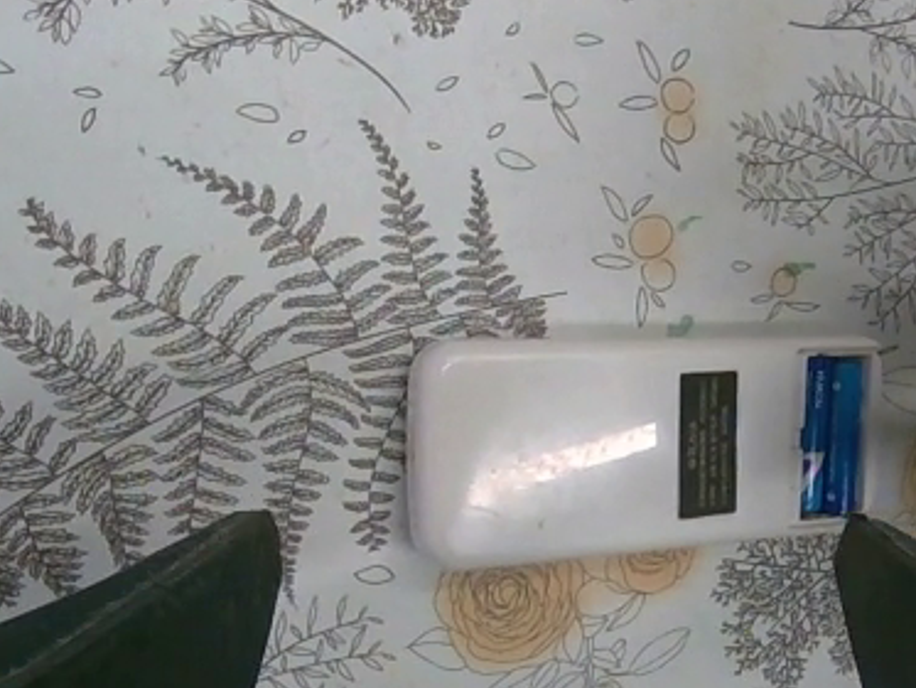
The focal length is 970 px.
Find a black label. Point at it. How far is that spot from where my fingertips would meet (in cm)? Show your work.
Where the fingertips would meet: at (558, 538), depth ≈ 14.9 cm
Black label: at (710, 394), depth ≈ 24.2 cm
Ahead = object depth - fingertip depth = 24.2 - 14.9 = 9.3 cm
Right of the fingertips ≈ 3.7 cm
Down from the fingertips ≈ -2.5 cm
Straight-line distance = √(ahead² + right² + down²) = √(9.3² + 3.7² + (-2.5)²) = 10.3 cm
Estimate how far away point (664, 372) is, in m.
0.236
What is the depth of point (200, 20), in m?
0.203
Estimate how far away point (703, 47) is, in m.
0.249
